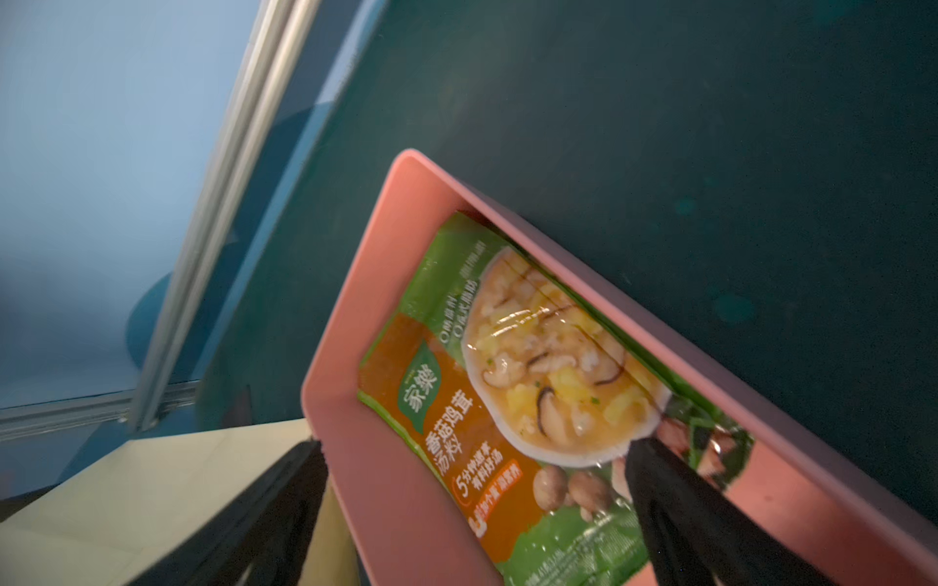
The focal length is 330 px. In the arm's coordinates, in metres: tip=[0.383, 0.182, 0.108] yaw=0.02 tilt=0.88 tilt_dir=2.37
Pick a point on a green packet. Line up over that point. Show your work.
Green packet: pixel (509, 383)
Going straight down, the gripper lands at: (572, 426)
Gap right in the image ≈ -0.029 m
Gap up in the image ≈ 0.014 m
Image right, in the arm's axes = (cos(yaw), sin(yaw)) = (cos(0.02), sin(0.02)) = (1.000, 0.020)
Image up, in the arm's axes = (-sin(yaw), cos(yaw)) = (-0.020, 1.000)
Move = gap right * image right + gap up * image up = -0.029 * (1.000, 0.020) + 0.014 * (-0.020, 1.000) = (-0.029, 0.013) m
New position = tip + move = (0.383, 0.182) + (-0.029, 0.013) = (0.354, 0.195) m
Length of the move = sqrt((-0.029)^2 + 0.013^2) = 0.032 m
Lined up to begin with (within 0.02 m)? 0.032 >= 0.02, so no
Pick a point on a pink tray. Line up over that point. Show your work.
Pink tray: pixel (851, 556)
Going straight down, the gripper lands at: (572, 426)
Gap right in the image ≈ 0.082 m
Gap up in the image ≈ -0.033 m
Image right, in the arm's axes = (cos(yaw), sin(yaw)) = (cos(0.02), sin(0.02)) = (1.000, 0.020)
Image up, in the arm's axes = (-sin(yaw), cos(yaw)) = (-0.020, 1.000)
Move = gap right * image right + gap up * image up = 0.082 * (1.000, 0.020) + (-0.033) * (-0.020, 1.000) = (0.083, -0.031) m
New position = tip + move = (0.383, 0.182) + (0.083, -0.031) = (0.466, 0.151) m
Length of the move = sqrt(0.083^2 + (-0.031)^2) = 0.089 m
Lined up to begin with (within 0.02 m)? 0.089 >= 0.02, so no
